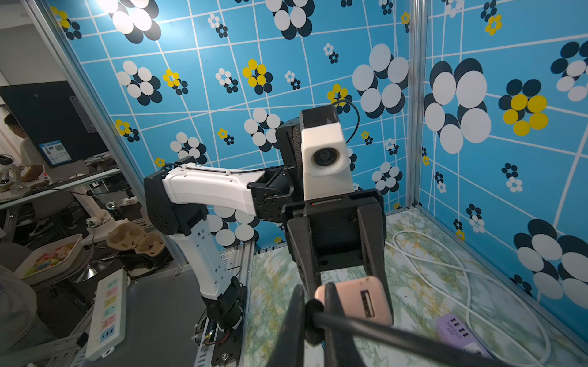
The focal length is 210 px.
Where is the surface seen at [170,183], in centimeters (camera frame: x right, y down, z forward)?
(-23.9, 0.6, 36.2)

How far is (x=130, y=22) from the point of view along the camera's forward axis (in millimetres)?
580

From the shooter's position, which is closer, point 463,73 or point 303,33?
point 463,73

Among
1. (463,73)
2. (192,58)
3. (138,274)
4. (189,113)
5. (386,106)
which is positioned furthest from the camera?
(138,274)

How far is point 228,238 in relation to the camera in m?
0.861

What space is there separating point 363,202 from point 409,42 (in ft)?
2.414

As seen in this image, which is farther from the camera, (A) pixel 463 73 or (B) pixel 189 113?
(B) pixel 189 113

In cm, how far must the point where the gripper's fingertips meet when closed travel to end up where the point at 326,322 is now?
2.6

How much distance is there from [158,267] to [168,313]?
257mm

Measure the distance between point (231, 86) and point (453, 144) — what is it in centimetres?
73.6

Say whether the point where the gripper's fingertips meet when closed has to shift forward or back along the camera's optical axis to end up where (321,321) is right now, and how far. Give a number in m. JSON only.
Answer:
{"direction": "back", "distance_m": 0.023}

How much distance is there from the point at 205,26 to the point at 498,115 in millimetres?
826

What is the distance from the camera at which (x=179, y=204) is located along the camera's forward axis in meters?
0.393

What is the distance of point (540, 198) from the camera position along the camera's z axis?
1.518 ft

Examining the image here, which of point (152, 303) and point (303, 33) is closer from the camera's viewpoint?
point (303, 33)

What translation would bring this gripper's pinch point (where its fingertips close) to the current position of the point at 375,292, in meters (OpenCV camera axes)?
(0.035, 0.004, 0.011)

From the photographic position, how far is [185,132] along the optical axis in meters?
0.699

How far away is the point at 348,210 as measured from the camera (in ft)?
0.612

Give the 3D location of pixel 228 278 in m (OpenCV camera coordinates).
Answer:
(-0.202, 0.242, 0.535)

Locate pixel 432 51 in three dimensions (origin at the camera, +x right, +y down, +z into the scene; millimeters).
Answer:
(405, -383, 659)

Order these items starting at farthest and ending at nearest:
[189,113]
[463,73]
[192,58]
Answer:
[189,113], [192,58], [463,73]

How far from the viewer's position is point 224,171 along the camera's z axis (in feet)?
1.204

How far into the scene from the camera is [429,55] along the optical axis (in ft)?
2.219

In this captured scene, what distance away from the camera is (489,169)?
56.1cm

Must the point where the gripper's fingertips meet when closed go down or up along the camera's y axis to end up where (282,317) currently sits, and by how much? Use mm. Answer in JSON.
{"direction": "down", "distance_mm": 314}

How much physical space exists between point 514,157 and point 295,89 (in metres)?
0.619

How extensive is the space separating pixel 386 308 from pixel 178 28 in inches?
31.47
